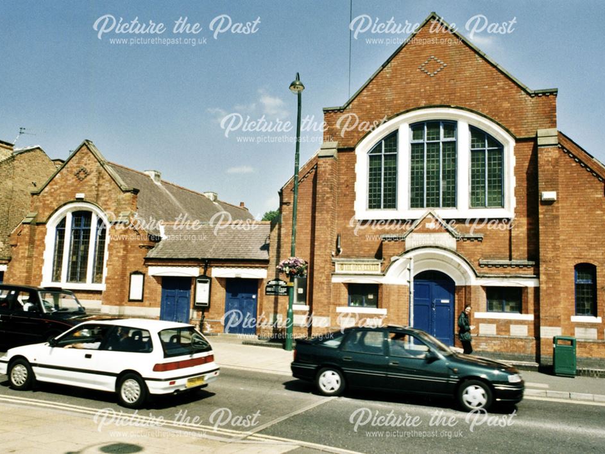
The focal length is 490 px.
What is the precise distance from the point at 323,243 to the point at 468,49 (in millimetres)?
8735

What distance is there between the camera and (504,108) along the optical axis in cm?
1719

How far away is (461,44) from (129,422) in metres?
16.4

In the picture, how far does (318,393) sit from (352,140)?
437 inches

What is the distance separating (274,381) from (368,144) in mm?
10256

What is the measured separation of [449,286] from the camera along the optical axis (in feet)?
56.0

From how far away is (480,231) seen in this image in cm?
1709

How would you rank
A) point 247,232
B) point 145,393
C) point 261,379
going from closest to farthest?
point 145,393 → point 261,379 → point 247,232

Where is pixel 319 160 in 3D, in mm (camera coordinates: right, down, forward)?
(624, -2495, 18481)

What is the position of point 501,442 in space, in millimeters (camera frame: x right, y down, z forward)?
(2941, 3187, 7291)

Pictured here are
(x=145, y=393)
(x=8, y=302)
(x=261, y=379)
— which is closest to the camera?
(x=145, y=393)

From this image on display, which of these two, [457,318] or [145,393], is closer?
[145,393]

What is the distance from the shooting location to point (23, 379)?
9688mm

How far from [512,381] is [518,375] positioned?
293mm

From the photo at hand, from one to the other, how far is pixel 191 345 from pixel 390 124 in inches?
482

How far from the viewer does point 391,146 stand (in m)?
18.7

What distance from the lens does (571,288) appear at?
51.6 feet

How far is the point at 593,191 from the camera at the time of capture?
15890 mm

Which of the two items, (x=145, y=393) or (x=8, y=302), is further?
(x=8, y=302)

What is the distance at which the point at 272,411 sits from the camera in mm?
8745

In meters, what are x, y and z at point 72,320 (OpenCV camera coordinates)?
(-6.38, 2.60, 13.76)

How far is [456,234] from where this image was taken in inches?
661
